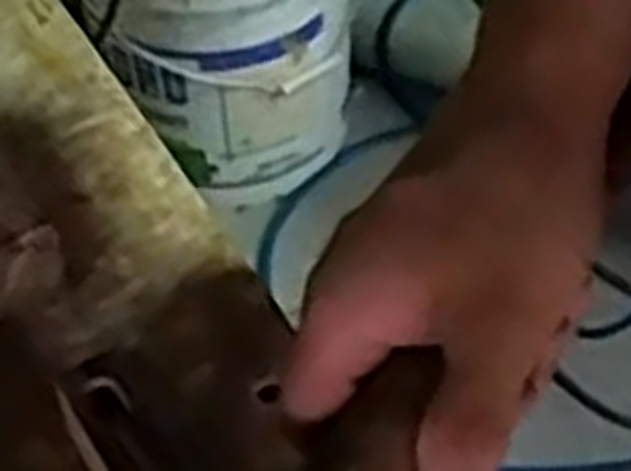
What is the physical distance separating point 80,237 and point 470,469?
0.322m

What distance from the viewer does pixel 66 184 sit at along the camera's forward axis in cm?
74.9

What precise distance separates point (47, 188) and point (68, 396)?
0.136 meters

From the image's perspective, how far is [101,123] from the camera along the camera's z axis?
784mm

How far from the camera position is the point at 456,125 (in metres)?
0.457

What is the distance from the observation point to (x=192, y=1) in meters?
1.406

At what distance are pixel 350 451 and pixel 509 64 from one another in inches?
4.79

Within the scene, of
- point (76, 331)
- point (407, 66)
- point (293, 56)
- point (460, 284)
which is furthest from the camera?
point (407, 66)

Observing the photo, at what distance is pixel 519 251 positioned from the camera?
1.472 ft

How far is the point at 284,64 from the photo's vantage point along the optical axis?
1511 millimetres

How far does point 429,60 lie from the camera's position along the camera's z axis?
74.06 inches

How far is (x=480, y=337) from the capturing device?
1.479 feet

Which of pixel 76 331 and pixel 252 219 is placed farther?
pixel 252 219

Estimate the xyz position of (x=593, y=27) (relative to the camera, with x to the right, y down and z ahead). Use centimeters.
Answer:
(8.0, -6.0, 45.1)

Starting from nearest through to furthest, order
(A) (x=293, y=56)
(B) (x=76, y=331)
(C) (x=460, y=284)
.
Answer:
(C) (x=460, y=284) → (B) (x=76, y=331) → (A) (x=293, y=56)

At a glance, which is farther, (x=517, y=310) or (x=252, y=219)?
(x=252, y=219)

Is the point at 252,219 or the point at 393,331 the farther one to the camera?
the point at 252,219

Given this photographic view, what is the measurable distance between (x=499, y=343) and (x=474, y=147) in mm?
56

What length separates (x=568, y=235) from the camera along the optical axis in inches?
17.86

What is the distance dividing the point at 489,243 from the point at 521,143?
0.030 meters

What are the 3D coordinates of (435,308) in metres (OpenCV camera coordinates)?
(0.034, 0.021, 0.447)

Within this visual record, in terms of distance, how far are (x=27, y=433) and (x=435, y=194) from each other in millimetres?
295

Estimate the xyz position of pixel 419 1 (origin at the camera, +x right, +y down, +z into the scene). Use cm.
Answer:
(12.6, -28.4, 189.5)
